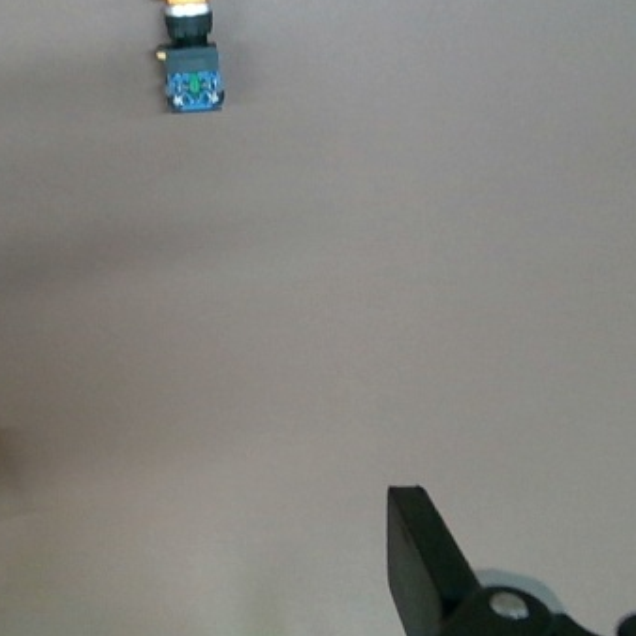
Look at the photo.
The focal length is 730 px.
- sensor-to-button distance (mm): 452
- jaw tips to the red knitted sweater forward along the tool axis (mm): Not in this picture
